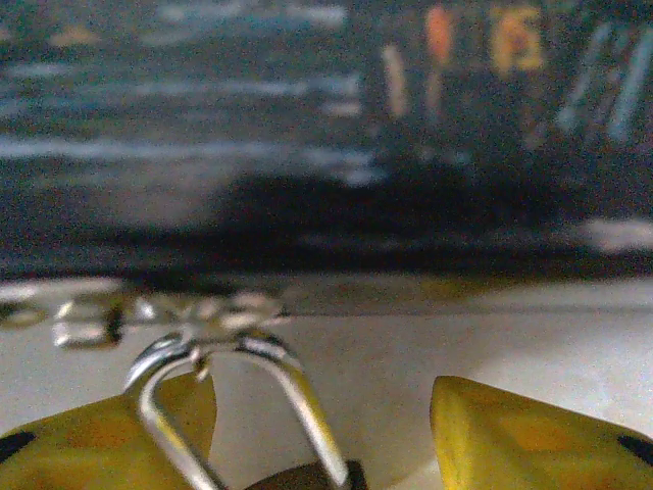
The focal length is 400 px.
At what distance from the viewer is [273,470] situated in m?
0.10

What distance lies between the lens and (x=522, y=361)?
0.10 metres

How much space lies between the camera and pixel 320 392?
0.10 m

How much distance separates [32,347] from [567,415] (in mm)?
123

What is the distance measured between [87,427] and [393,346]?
69 millimetres

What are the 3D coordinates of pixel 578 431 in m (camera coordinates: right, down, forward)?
(0.043, 0.030, 0.066)

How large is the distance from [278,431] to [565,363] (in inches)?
2.98

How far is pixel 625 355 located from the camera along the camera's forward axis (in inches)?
4.07

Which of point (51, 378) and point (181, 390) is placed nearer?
point (181, 390)

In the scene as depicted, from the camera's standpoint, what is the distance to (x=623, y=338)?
0.10 meters

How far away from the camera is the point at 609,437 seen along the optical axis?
0.06 metres

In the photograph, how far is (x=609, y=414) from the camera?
0.329 ft

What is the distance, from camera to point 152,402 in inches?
2.89

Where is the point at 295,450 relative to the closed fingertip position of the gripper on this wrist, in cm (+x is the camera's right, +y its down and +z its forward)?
(-0.7, 1.5, 0.4)

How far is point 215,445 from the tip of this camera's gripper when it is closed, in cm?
3.0

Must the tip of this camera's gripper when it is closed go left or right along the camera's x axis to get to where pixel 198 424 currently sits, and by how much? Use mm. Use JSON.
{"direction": "left", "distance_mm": 26}

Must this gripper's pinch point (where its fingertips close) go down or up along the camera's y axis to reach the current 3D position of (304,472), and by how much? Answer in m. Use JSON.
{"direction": "down", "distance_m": 0.020}

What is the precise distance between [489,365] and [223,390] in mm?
68

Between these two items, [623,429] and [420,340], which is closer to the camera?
[623,429]

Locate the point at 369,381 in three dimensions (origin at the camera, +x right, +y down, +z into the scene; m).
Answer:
(0.013, 0.034, 0.102)

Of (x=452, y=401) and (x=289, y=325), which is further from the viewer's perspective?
(x=289, y=325)

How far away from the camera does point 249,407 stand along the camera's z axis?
10.0 cm

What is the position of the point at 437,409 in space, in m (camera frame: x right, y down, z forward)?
(0.026, 0.036, 0.089)

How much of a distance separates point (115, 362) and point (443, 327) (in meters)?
0.09
